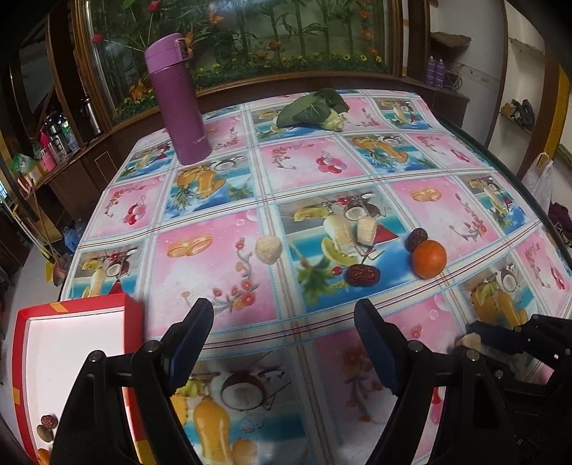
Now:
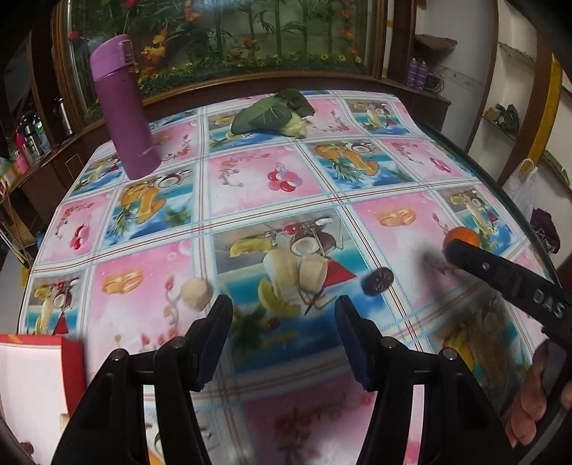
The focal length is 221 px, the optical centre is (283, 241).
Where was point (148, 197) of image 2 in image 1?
[207, 178]
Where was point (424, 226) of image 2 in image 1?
[449, 203]
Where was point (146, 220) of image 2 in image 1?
[209, 196]
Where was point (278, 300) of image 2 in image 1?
[339, 253]
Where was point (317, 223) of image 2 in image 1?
[363, 196]
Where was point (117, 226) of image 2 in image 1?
[177, 202]
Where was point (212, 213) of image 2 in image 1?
[273, 189]
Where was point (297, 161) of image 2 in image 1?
[339, 150]
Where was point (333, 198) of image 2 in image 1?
[373, 179]
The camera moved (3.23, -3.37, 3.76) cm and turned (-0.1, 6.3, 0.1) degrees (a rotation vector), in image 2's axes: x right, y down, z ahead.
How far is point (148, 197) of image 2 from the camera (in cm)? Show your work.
In image 1: (207, 178)
Lens distortion: too large to triangulate
Estimated depth ≈ 24.1 cm
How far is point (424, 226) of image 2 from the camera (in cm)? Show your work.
In image 1: (449, 203)
Lens distortion: too large to triangulate
Estimated depth ≈ 20.5 cm
